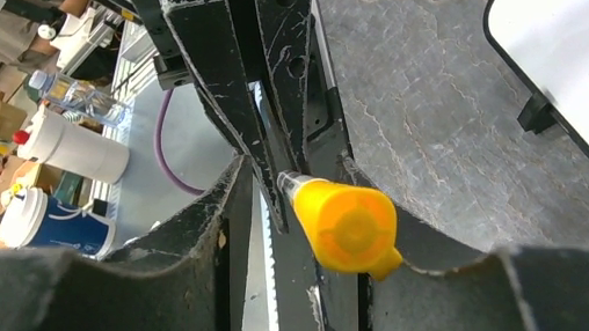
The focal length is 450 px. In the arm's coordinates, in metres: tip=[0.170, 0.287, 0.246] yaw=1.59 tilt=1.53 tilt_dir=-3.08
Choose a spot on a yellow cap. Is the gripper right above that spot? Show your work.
Yellow cap: pixel (349, 222)
Where the gripper would land: (530, 296)
Error right in the picture ≈ 0.047 m (measured parallel to the ground, though from here the point appears left of the landing spot)
Error up in the picture ≈ -0.045 m (measured parallel to the ground, though from here the point appears above the landing spot)
Picture right, in the arm's axes = (cos(yaw), sin(yaw)) = (cos(1.59), sin(1.59)) = (-0.019, 1.000)
Picture up, in the arm's axes = (-sin(yaw), cos(yaw)) = (-1.000, -0.019)
Move = error right × picture right + error up × picture up = 0.047 × (-0.019, 1.000) + (-0.045) × (-1.000, -0.019) = (0.044, 0.048) m
Goal = tip + move = (0.170, 0.287) + (0.044, 0.048) = (0.214, 0.335) m
Length of the move = √(0.044² + 0.048²) = 0.065 m
Lined up (within 0.02 m)? 0.065 ≥ 0.02, so no
